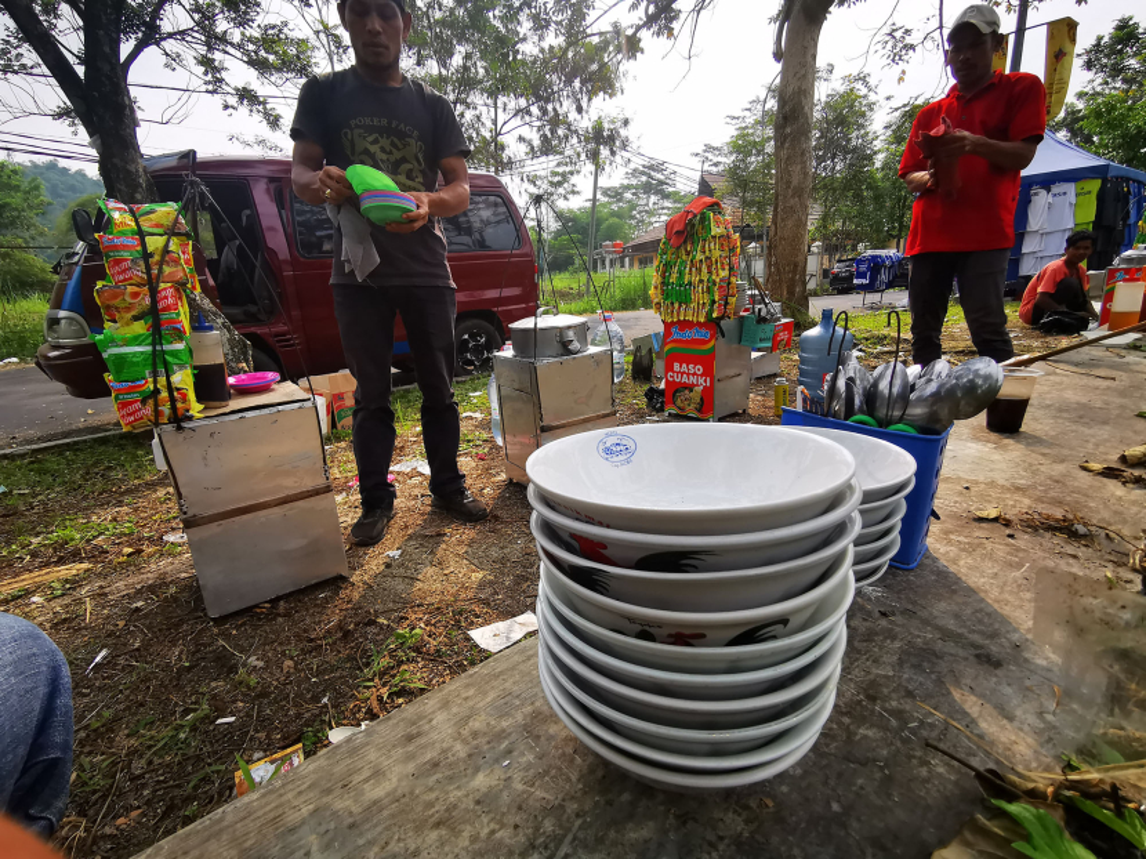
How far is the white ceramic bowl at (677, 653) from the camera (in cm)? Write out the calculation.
Edge pixels: (545, 590), (854, 594)
Physical size ≈ 36.3 cm
Size in the image = √((854 - 545)² + (594 - 590)²) = 309 px
Focal length ≈ 520 px
Distance from the camera = focal length · physical size / size in the image = 520 · 36.3 / 309 = 61.1 cm
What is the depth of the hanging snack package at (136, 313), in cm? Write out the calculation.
Edge pixels: (100, 309), (188, 309)
Physical size ≈ 28.1 cm
Size in the image = 188 - 100 = 88 px
Distance from the camera = focal length · physical size / size in the image = 520 · 28.1 / 88 = 166.0 cm
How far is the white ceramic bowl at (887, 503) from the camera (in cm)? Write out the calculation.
Edge pixels: (858, 512), (914, 483)
Physical size ≈ 12.7 cm
Size in the image = √((914 - 858)² + (512 - 483)²) = 63 px
Distance from the camera = focal length · physical size / size in the image = 520 · 12.7 / 63 = 104.8 cm
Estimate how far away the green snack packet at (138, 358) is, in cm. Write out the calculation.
Edge pixels: (98, 348), (190, 348)
Physical size ≈ 29.4 cm
Size in the image = 190 - 98 = 92 px
Distance from the camera = focal length · physical size / size in the image = 520 · 29.4 / 92 = 166.2 cm
